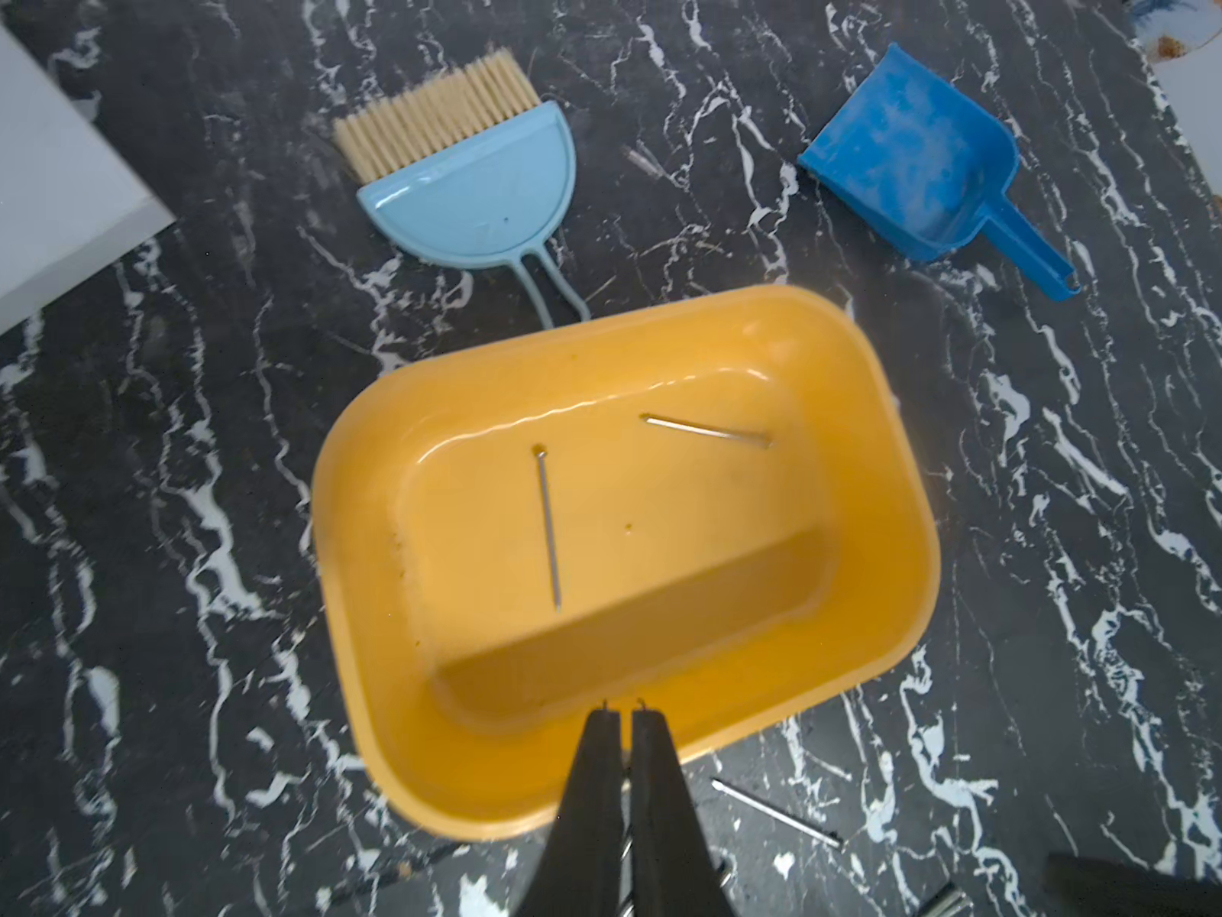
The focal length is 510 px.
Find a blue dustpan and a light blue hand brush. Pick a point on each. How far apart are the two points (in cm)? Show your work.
Blue dustpan: pixel (913, 150), depth: about 33.5 cm
Light blue hand brush: pixel (459, 150), depth: about 27.0 cm
Gap in the image plane: about 27.8 cm
Depth gap = 33.5 - 27.0 = 6.5 cm
Straight-line distance = sqrt(gap in the image plane^2 + depth gap^2) = sqrt(27.8^2 + 6.5^2) = 28.5 cm
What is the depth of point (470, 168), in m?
0.272
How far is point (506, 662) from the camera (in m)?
0.237
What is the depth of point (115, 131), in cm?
24.8
